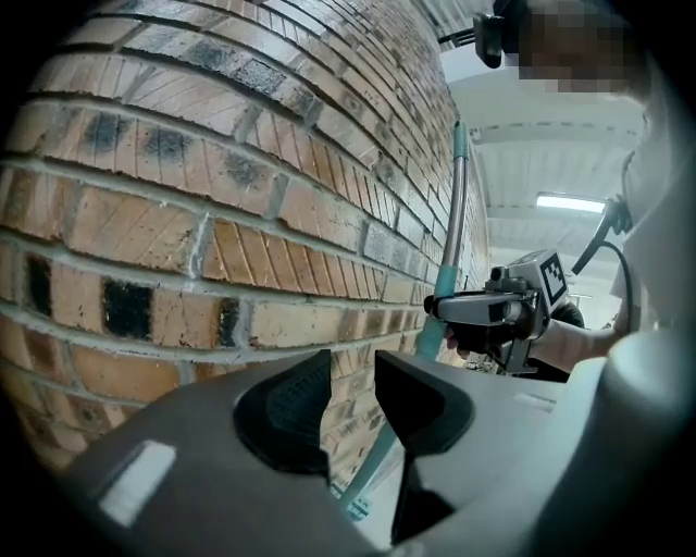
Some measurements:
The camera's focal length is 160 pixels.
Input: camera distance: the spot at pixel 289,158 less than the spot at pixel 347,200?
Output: Yep
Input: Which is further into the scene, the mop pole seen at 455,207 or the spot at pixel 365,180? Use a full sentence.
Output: Out of the mop pole seen at 455,207 and the spot at pixel 365,180, the one further from the camera is the spot at pixel 365,180.
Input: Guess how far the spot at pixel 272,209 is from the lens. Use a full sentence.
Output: The camera depth at the spot at pixel 272,209 is 13.8 centimeters.
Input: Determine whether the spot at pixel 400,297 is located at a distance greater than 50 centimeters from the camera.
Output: Nope
